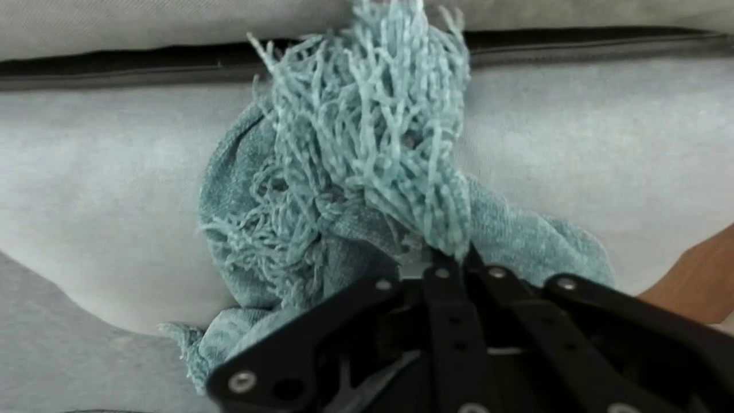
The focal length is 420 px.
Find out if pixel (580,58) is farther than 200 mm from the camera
yes
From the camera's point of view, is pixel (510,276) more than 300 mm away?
no
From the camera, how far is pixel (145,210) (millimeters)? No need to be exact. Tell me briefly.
Somewhere near 311 mm.
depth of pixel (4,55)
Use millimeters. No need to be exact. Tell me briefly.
It's about 259 mm away.
